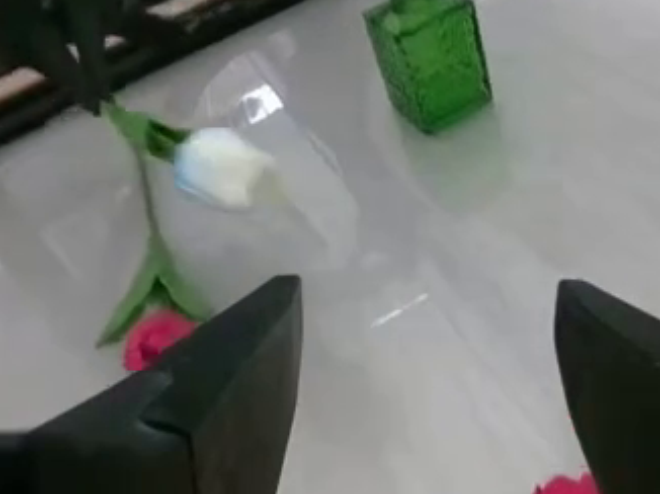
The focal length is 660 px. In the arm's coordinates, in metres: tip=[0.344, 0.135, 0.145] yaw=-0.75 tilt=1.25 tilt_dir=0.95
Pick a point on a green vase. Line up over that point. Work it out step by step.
Green vase: pixel (424, 31)
Going straight down, the gripper lands: below the image
Offset right in the image: about -0.016 m
Offset up in the image: about 0.272 m
Image right, in the arm's axes = (cos(yaw), sin(yaw)) = (cos(-0.75), sin(-0.75)) = (0.732, -0.682)
Image up, in the arm's axes = (-sin(yaw), cos(yaw)) = (0.682, 0.732)
Move = offset right * image right + offset up * image up = -0.016 * (0.732, -0.682) + 0.272 * (0.682, 0.732) = (0.174, 0.210) m
Goal = tip + move = (0.344, 0.135) + (0.174, 0.210) = (0.518, 0.345) m
Distance to move = sqrt(0.174^2 + 0.210^2) = 0.273 m
Already lined up (within 0.02 m)? 0.273 >= 0.02, so no
